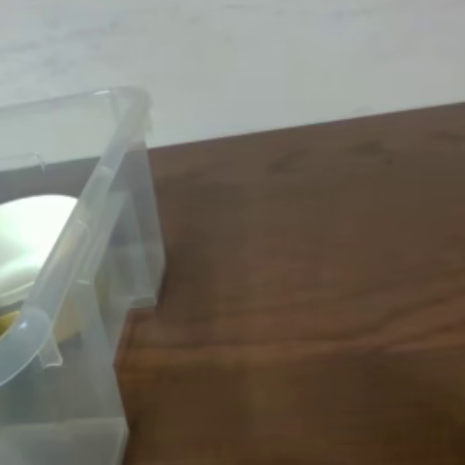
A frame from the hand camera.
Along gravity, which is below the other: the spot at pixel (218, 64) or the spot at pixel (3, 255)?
spot at pixel (3, 255)
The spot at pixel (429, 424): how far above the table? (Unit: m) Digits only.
0.000
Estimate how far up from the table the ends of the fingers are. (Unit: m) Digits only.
0.168
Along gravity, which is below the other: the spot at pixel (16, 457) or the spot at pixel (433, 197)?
spot at pixel (433, 197)
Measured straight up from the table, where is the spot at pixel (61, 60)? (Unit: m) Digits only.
0.118
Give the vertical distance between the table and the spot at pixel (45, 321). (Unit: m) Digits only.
0.130
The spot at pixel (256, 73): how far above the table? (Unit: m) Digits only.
0.070
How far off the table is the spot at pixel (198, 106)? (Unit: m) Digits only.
0.044
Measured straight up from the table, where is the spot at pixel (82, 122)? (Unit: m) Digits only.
0.119
